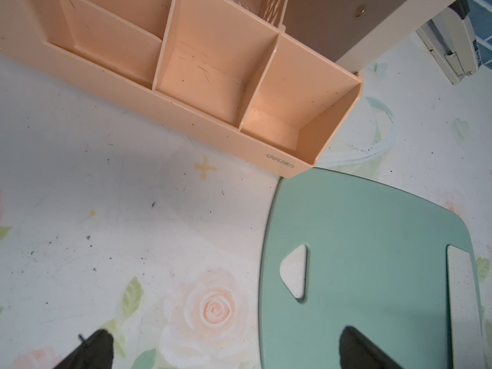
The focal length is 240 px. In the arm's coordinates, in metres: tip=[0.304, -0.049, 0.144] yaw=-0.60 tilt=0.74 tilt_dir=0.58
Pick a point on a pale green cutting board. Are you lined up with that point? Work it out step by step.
Pale green cutting board: at (376, 235)
Where the gripper would land if it went straight down: (179, 279)
Error right in the image ≈ 0.249 m
Error up in the image ≈ 0.040 m
Image right, in the arm's axes = (cos(yaw), sin(yaw)) = (cos(-0.60), sin(-0.60)) = (0.825, -0.565)
Image up, in the arm's axes = (-sin(yaw), cos(yaw)) = (0.565, 0.825)
Move = error right × image right + error up × image up = 0.249 × (0.825, -0.565) + 0.040 × (0.565, 0.825) = (0.228, -0.108) m
New position = tip + move = (0.304, -0.049) + (0.228, -0.108) = (0.532, -0.157) m
Distance to move = √(0.228² + (-0.108)²) = 0.252 m
Lined up (within 0.02 m)? 0.252 ≥ 0.02, so no
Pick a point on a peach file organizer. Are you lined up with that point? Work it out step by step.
Peach file organizer: at (177, 45)
Where the gripper would land if it went straight down: (179, 279)
Error right in the image ≈ -0.015 m
Error up in the image ≈ 0.198 m
Image right, in the arm's axes = (cos(yaw), sin(yaw)) = (cos(-0.60), sin(-0.60)) = (0.825, -0.565)
Image up, in the arm's axes = (-sin(yaw), cos(yaw)) = (0.565, 0.825)
Move = error right × image right + error up × image up = -0.015 × (0.825, -0.565) + 0.198 × (0.565, 0.825) = (0.099, 0.172) m
New position = tip + move = (0.304, -0.049) + (0.099, 0.172) = (0.403, 0.123) m
Distance to move = √(0.099² + 0.172²) = 0.198 m
Lined up (within 0.02 m)? 0.198 ≥ 0.02, so no
